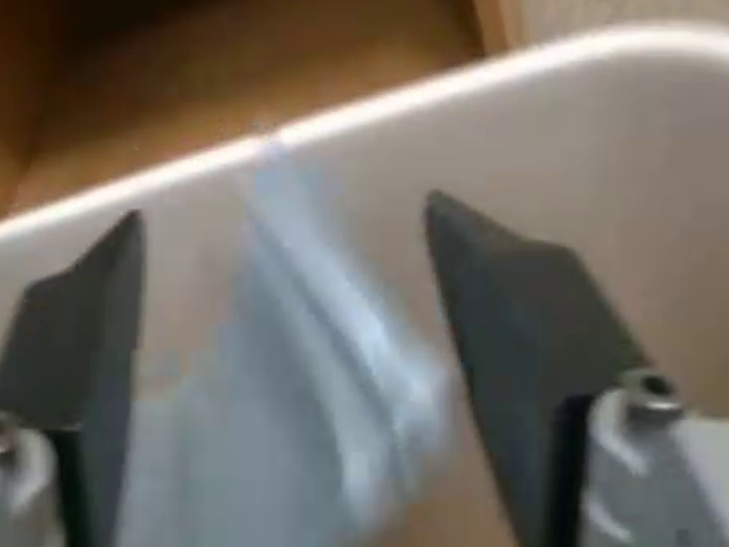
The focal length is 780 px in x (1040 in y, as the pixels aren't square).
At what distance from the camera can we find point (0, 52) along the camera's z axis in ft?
2.01

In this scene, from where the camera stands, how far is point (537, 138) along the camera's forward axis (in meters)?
0.22

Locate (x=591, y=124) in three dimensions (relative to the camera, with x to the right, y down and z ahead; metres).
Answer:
(0.058, -0.030, 0.216)

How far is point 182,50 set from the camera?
2.049ft

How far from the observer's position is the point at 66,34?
70.8cm

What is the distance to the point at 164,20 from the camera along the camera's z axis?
0.66 m

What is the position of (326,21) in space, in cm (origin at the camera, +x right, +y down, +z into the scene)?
(-2.9, -14.2, 58.1)

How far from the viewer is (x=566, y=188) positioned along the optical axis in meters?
0.23

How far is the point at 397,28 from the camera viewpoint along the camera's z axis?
55.4 centimetres

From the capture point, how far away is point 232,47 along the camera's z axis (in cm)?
60.2

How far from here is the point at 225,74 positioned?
0.59 meters

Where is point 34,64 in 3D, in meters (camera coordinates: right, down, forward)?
(-0.296, -0.140, 0.660)
